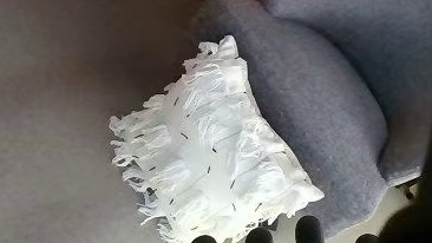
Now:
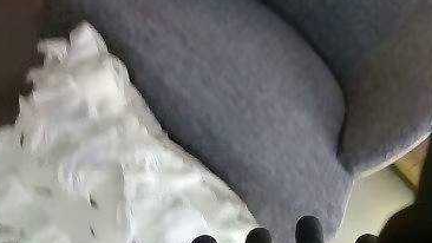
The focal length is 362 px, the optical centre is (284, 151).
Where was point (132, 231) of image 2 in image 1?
[235, 173]
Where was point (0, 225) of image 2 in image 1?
[134, 163]
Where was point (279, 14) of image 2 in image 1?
[345, 55]
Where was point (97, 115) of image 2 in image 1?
[229, 92]
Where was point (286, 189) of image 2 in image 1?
[339, 172]
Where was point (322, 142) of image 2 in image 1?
[368, 150]
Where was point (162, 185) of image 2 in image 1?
[260, 146]
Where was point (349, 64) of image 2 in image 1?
[396, 102]
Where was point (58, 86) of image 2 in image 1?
[209, 70]
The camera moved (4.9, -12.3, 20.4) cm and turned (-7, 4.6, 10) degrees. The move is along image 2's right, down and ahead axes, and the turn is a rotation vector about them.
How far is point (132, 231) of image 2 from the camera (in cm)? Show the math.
Match in image 1: (235, 173)
Lens distortion: small
Without the rotation = (235, 173) rotated by (7, -4.6, -10) degrees = (206, 140)
Shift in y = 140 − 231 = -91 px
Pixels from centre = 140 − 151 = -11 px
Depth = (focal length × move down − pixels from centre × move ahead) ÷ shift = (362 × (-12.3) − (-11) × 20.4) ÷ (-91) = (-4452.6 − (-224.4)) ÷ (-91) = -4228.2 ÷ (-91) = 46.5 cm
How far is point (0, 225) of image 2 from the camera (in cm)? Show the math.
Match in image 1: (134, 163)
Lens distortion: small
Without the rotation = (134, 163) rotated by (7, -4.6, -10) degrees = (100, 148)
Shift in x = 100 − 0 = 100 px
Pixels from centre = 100 − 284 = -184 px
Depth = (focal length × move right − pixels from centre × move ahead) ÷ shift = (362 × 4.9 − (-184) × 20.4) ÷ 100 = (1773.8 − (-3753.6)) ÷ 100 = 5527.4 ÷ 100 = 55.3 cm
